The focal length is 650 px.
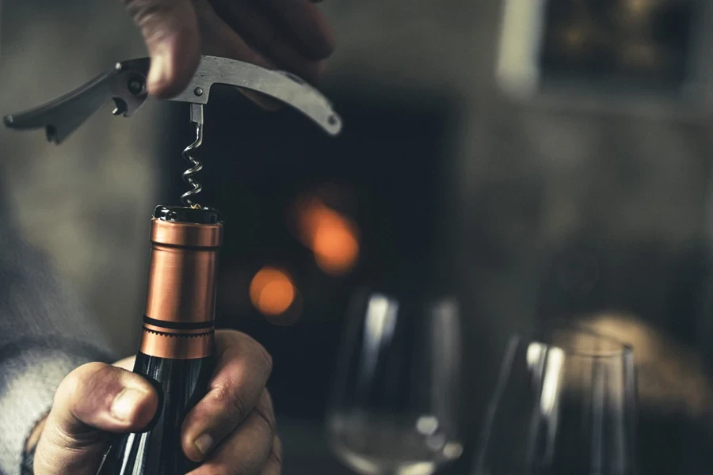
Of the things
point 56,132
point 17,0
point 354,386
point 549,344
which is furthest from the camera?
point 17,0

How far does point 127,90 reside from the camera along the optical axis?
287 millimetres

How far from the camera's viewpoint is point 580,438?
15.2 inches

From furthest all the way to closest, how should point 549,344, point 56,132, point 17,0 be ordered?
point 17,0, point 549,344, point 56,132

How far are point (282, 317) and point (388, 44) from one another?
32.1 inches

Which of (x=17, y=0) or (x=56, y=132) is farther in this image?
(x=17, y=0)

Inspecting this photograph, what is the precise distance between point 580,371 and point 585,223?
153 cm

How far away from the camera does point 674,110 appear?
70.2 inches

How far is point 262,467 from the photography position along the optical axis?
37 cm

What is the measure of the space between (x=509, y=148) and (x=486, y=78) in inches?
7.8

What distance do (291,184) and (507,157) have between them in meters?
0.61

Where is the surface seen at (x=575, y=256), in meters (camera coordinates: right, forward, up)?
(0.62, 1.85, -0.05)

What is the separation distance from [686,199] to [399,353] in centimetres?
150

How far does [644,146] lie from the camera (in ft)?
5.91

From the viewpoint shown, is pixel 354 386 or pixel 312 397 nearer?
pixel 354 386

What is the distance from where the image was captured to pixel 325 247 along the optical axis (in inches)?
73.2

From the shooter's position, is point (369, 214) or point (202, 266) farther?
point (369, 214)

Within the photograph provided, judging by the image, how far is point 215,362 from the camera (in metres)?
0.36

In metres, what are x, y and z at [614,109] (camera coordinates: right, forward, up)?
(0.71, 1.79, 0.35)

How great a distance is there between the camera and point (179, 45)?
0.83ft

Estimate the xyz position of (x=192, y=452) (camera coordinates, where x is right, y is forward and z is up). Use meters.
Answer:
(-0.08, 0.32, -0.11)

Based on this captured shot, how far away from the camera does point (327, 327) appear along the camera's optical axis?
6.20 ft

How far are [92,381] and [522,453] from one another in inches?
9.9
